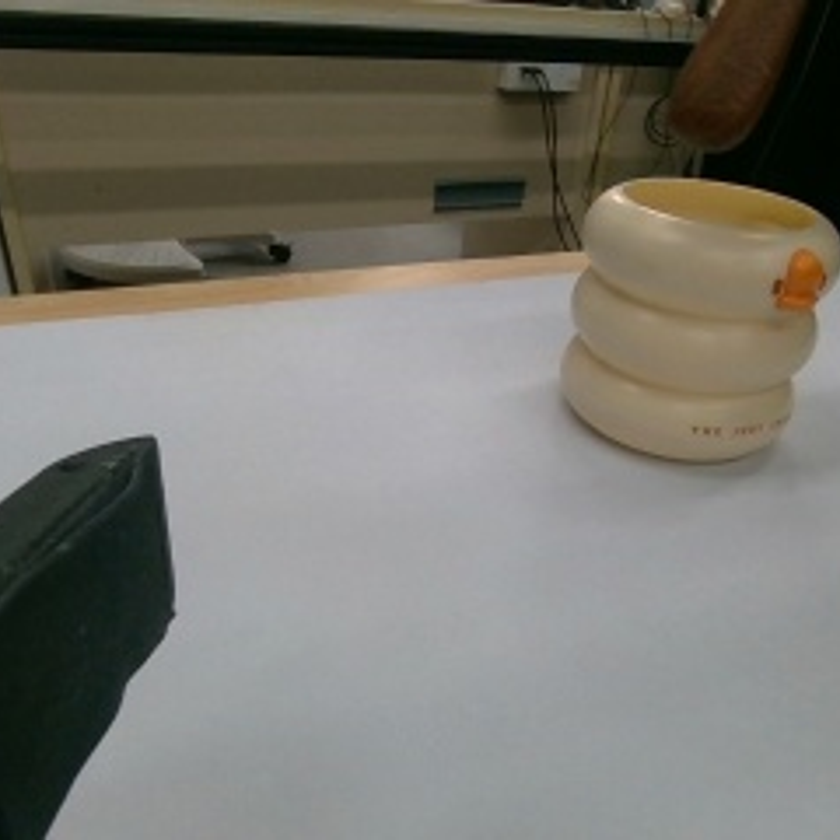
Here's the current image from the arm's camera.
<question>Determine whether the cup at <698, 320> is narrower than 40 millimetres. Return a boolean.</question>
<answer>False</answer>
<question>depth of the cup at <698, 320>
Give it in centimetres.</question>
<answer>29.1</answer>
